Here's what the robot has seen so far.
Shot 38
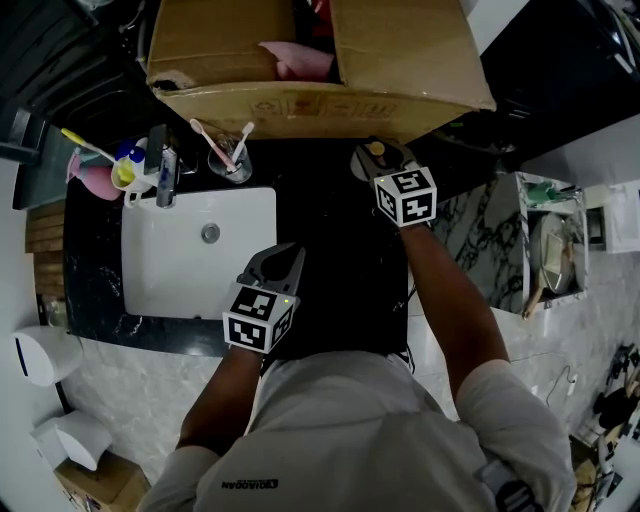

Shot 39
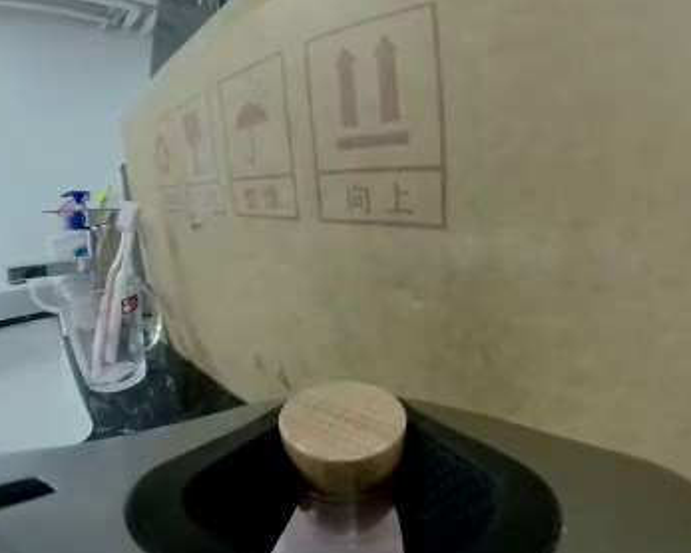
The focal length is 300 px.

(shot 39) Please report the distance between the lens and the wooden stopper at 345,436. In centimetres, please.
7.7 centimetres.

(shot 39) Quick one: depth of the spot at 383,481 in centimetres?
7.9 centimetres.

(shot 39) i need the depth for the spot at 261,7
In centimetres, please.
9.8 centimetres.

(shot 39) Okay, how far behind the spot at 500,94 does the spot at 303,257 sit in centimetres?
6.8 centimetres.

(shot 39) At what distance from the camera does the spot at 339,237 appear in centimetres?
11.7 centimetres.

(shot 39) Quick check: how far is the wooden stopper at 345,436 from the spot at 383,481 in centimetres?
2.0 centimetres.

